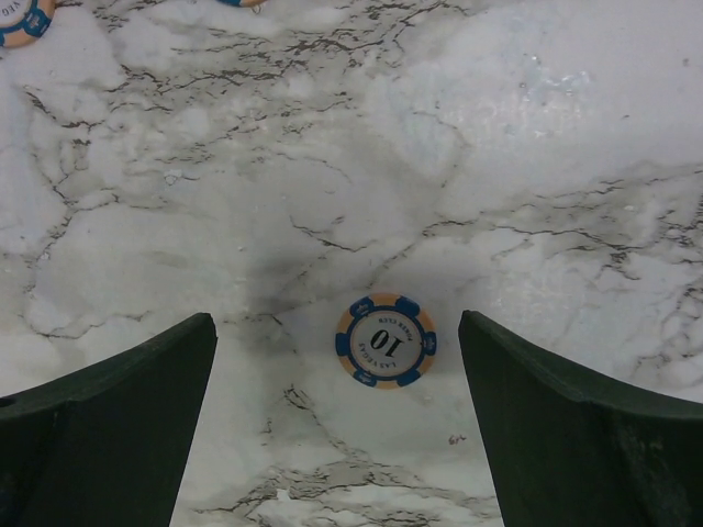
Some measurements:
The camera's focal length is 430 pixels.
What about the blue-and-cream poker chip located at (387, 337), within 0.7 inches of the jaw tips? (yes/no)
no
